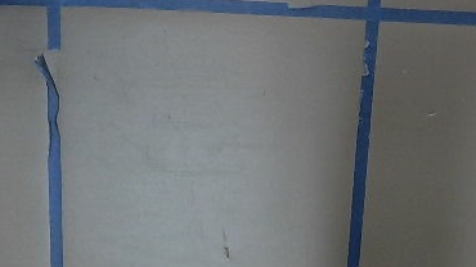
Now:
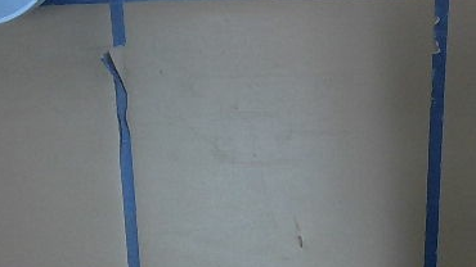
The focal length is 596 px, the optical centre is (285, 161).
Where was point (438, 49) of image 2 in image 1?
[366, 71]
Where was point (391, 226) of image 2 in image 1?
[316, 240]
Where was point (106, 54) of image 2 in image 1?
[40, 57]
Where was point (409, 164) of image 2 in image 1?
[336, 181]
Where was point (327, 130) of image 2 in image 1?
[258, 143]
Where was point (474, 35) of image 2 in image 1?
[400, 60]
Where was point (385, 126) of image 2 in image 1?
[314, 143]
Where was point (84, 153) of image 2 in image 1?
[11, 155]
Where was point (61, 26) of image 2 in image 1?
out of view
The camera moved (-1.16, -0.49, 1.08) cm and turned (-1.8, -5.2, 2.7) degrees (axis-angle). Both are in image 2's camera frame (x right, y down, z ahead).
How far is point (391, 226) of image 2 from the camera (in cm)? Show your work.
In image 1: (316, 240)
Lens distortion: small
Without the rotation = (316, 240) rotated by (1.8, 5.2, -2.7) degrees = (374, 219)
Shift in x = 374 - 391 = -17 px
Pixels from centre = 374 - 285 = 89 px
Depth = (focal length × move right - pixels from centre × move ahead) / shift = (596 × (-1.16) - 89 × 1.08) / (-17) = (-691.36 - 96.12) / (-17) = -787.48 / (-17) = 46.3 cm
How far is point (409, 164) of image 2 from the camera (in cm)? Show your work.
In image 1: (336, 181)
Lens distortion: small
Without the rotation = (336, 181) rotated by (1.8, 5.2, -2.7) degrees = (391, 159)
Shift in x = 391 - 409 = -18 px
Pixels from centre = 391 - 285 = 106 px
Depth = (focal length × move right - pixels from centre × move ahead) / shift = (596 × (-1.16) - 106 × 1.08) / (-18) = (-691.36 - 114.48) / (-18) = -805.84 / (-18) = 44.8 cm
